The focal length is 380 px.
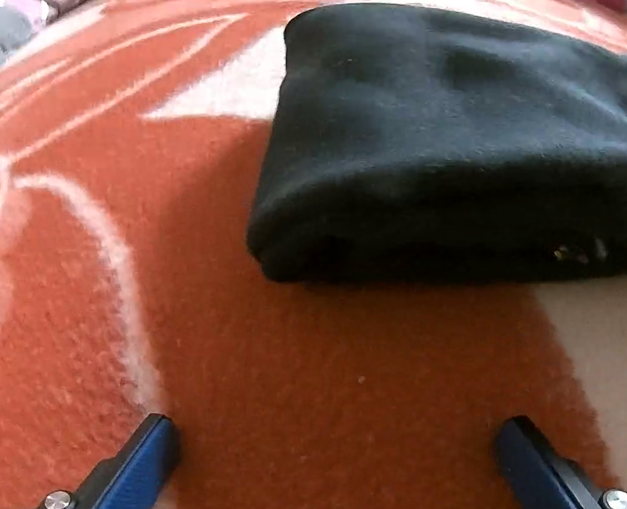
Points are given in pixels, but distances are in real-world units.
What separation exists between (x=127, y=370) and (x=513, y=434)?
0.128 meters

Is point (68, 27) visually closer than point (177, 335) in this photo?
No

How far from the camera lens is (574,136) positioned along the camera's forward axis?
0.104 meters

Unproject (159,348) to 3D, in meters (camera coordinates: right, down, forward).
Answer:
(-0.056, 0.032, 0.129)

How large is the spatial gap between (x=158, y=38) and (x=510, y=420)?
450 millimetres

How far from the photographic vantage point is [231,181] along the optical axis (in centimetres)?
18.6

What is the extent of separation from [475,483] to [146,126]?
26.3 cm

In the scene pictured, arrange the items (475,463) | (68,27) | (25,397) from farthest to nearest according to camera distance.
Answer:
(68,27)
(25,397)
(475,463)

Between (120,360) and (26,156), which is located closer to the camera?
(120,360)

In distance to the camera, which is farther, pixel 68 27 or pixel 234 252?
pixel 68 27

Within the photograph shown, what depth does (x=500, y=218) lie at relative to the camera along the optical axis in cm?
10.5

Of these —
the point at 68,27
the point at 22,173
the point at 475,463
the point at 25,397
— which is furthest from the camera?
the point at 68,27

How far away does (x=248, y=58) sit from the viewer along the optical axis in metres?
0.286

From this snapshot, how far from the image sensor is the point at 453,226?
108mm

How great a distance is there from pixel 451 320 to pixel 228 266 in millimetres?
85

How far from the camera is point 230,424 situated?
0.109 m

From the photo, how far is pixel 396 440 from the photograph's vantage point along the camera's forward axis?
0.102 metres

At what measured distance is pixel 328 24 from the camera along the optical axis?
169mm

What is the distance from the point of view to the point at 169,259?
156mm

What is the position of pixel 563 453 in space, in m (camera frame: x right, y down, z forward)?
(0.079, 0.060, 0.091)

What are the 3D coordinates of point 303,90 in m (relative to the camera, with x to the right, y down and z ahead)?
(-0.005, -0.066, 0.145)

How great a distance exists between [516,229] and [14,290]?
220 millimetres
